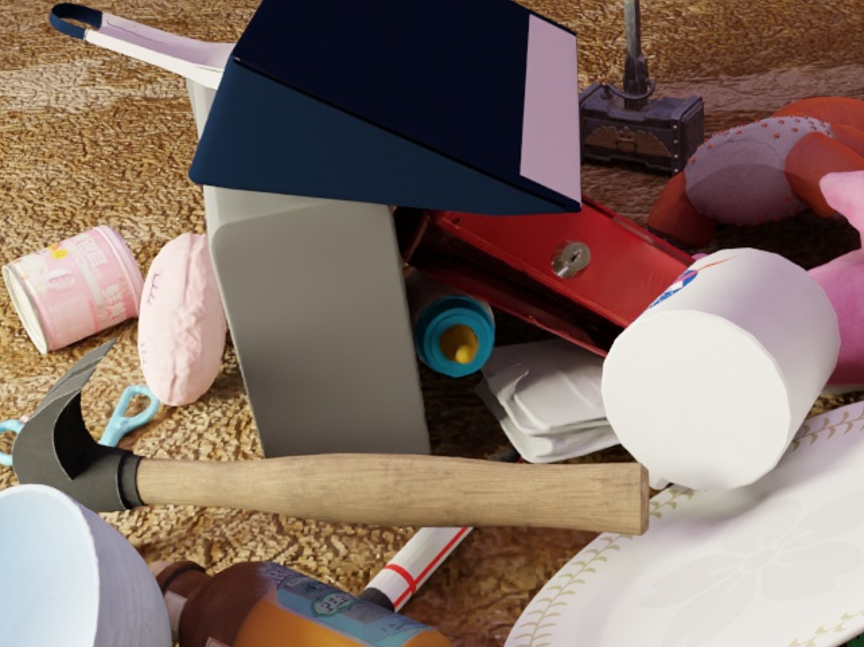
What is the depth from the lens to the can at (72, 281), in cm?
84.3
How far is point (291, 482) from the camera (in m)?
0.572
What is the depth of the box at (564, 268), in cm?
71.8
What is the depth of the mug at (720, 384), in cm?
60.9
